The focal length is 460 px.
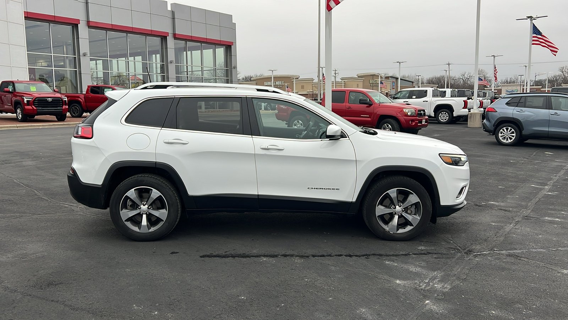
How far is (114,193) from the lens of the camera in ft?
16.6

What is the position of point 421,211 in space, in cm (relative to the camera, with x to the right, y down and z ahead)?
(157, 58, 519)

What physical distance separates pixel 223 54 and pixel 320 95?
51.6 ft

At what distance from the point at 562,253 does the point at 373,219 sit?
202 cm

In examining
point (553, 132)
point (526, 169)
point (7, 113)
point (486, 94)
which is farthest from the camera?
point (486, 94)

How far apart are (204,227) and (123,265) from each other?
4.70 feet

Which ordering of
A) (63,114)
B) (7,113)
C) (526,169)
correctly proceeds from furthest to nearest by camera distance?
(7,113) → (63,114) → (526,169)

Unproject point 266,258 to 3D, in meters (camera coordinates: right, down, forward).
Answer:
(-0.18, 1.01, 4.68)

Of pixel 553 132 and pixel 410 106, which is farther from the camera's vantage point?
pixel 410 106

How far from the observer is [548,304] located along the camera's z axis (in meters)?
3.67

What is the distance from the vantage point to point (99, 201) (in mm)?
5207

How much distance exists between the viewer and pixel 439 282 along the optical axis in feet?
13.5

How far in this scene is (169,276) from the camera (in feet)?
13.8

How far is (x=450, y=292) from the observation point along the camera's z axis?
3.91 meters

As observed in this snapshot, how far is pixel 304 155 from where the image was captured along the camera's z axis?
200 inches

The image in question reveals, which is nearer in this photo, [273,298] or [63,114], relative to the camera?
[273,298]

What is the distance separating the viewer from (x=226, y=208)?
17.0 ft

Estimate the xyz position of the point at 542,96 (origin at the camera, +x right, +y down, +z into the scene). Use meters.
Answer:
(7.98, -1.94, 14.05)

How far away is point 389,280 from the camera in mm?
4156

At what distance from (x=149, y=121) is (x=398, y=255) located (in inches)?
123

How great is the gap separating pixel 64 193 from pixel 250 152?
13.7ft

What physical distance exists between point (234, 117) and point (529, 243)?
368 cm

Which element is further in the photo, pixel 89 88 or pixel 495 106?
pixel 89 88
